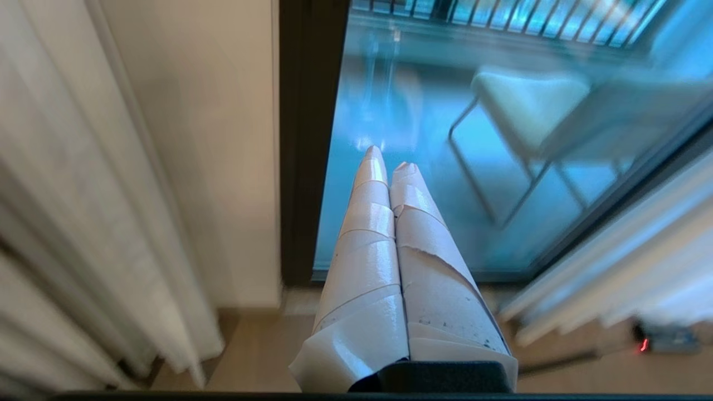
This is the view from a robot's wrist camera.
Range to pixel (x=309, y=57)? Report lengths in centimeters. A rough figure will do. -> I'd estimate 61 cm.
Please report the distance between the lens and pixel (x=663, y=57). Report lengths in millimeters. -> I'd say 693 mm.
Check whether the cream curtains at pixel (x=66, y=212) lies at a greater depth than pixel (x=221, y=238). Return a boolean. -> False
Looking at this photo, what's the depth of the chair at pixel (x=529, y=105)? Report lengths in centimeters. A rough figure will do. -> Somewhere near 77 cm.
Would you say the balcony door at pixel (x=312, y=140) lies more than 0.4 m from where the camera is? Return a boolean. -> True
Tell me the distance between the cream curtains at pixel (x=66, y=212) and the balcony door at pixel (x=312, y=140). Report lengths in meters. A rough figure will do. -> That's roughly 0.44 m.
